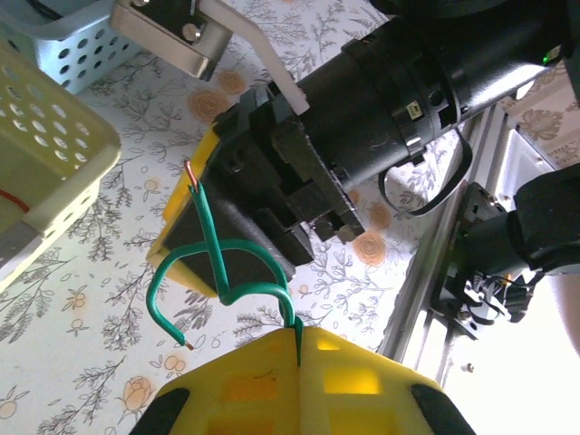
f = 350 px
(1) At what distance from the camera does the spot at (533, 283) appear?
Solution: 42.8 centimetres
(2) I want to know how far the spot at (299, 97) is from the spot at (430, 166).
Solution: 34.9 centimetres
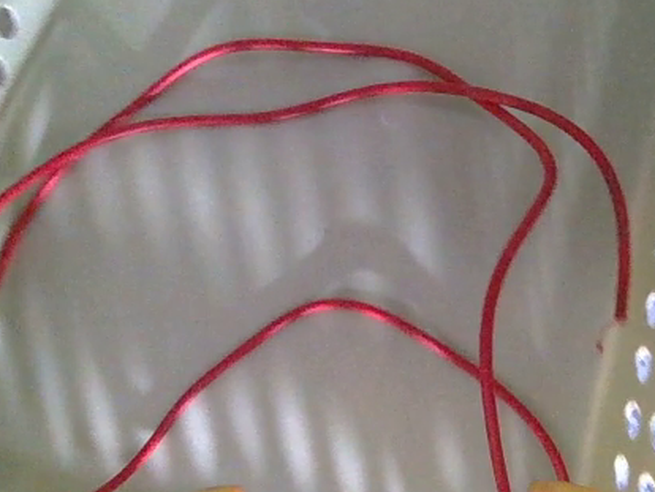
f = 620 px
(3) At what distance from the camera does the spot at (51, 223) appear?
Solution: 20.0 centimetres
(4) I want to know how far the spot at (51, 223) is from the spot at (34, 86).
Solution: 4.3 centimetres
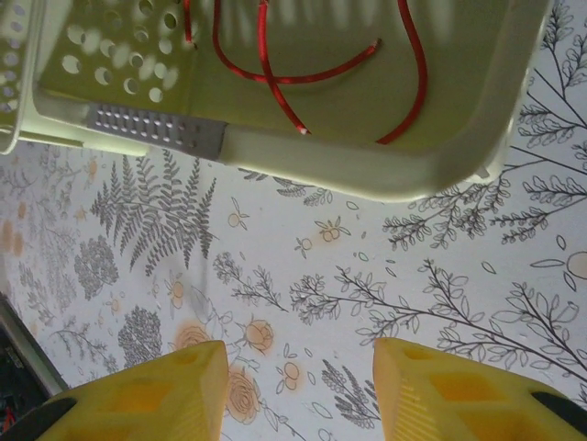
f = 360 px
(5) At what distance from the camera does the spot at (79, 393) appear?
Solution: 6.7 centimetres
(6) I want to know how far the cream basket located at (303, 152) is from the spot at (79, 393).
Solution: 6.5 centimetres
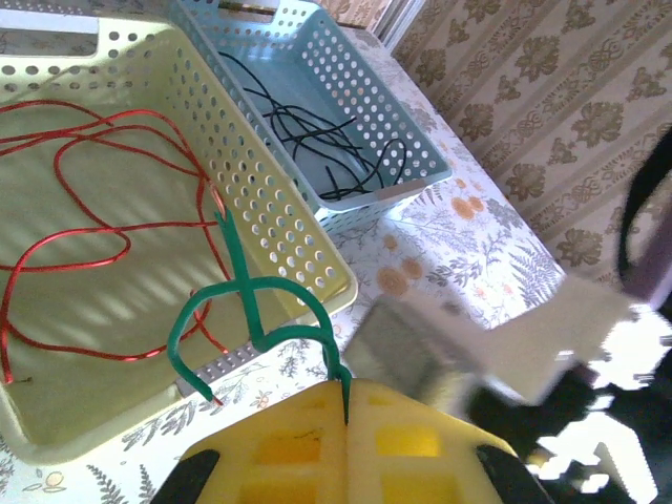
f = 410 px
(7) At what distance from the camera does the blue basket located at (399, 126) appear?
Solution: 47.9 centimetres
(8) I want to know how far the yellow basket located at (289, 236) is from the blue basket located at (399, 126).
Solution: 22.9 centimetres
